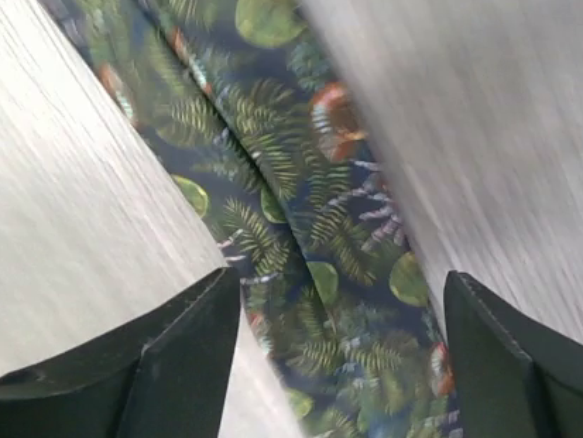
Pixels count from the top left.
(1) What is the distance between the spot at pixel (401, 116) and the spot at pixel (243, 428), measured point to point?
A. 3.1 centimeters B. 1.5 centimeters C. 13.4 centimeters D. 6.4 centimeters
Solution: C
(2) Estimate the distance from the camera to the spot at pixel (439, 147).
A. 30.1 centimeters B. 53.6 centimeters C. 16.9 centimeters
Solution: C
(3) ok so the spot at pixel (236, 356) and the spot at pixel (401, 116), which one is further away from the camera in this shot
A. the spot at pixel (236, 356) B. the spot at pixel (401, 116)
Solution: A
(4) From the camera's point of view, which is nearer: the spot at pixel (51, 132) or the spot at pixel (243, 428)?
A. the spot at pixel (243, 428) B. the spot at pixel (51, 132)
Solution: B
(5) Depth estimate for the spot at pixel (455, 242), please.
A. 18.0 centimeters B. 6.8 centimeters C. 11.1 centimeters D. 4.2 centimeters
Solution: A
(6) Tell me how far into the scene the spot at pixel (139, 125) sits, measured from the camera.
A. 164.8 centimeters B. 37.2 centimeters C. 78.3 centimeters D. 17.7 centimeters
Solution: D
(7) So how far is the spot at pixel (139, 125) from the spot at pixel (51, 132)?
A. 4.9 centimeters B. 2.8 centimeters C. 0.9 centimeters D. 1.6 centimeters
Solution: B
